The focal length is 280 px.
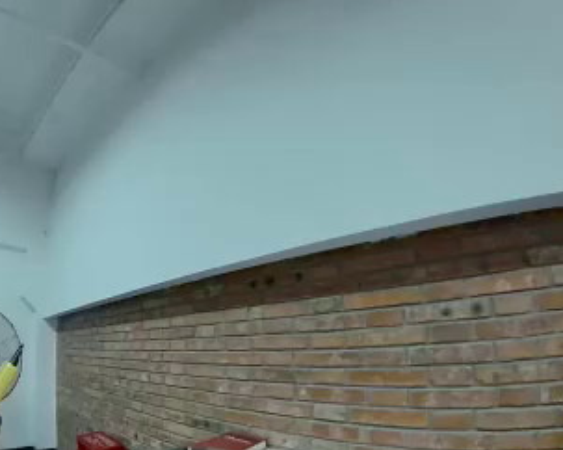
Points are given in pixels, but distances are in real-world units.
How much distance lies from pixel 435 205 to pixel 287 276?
0.521 m

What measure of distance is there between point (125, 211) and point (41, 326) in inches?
65.40

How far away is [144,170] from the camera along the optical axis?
146.7 cm

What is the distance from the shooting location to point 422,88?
32.69 inches

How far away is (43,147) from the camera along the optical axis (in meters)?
2.203

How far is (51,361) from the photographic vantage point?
176.4 cm

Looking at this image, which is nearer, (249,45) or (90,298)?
(249,45)

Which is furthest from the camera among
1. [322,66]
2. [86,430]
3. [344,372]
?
[86,430]

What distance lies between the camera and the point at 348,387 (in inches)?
30.60

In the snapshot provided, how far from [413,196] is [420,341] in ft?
1.268

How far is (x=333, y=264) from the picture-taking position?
37.24 inches

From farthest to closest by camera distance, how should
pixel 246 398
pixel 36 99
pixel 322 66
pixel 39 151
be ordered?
pixel 39 151, pixel 36 99, pixel 322 66, pixel 246 398

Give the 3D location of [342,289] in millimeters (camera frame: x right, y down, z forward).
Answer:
(200, 196, 903)

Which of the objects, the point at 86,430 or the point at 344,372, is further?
the point at 86,430

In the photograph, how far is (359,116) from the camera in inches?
35.66

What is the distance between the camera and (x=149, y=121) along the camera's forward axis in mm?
1596

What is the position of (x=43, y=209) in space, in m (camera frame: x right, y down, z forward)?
(-2.393, -0.310, 2.285)

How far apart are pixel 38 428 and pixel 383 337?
2.869m

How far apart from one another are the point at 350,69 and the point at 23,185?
3.054 m

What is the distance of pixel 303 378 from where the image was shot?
2.774ft

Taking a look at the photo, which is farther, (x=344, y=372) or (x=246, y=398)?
(x=246, y=398)

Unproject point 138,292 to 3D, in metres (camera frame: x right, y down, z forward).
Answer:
(-0.709, 0.321, 1.250)

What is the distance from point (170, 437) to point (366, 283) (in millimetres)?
1097
